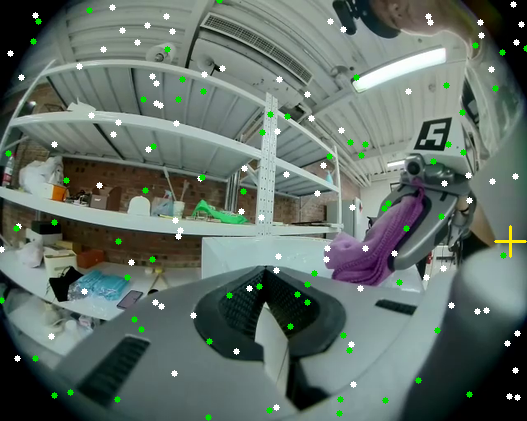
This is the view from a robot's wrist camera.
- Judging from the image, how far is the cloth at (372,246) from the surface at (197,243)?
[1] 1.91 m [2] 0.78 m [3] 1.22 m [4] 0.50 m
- 3
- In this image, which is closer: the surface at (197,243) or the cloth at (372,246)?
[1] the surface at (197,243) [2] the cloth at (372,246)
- 2
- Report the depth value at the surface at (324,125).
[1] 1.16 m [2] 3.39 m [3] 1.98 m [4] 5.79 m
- 3
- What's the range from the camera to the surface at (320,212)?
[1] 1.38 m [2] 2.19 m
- 2
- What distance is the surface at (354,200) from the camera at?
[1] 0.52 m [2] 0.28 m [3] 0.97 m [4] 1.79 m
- 4
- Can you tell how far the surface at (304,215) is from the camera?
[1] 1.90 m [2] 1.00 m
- 1
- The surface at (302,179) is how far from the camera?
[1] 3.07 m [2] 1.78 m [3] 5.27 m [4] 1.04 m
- 4
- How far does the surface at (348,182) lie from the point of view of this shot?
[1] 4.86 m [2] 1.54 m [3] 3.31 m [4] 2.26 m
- 3
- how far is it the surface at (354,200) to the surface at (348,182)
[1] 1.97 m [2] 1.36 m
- 1
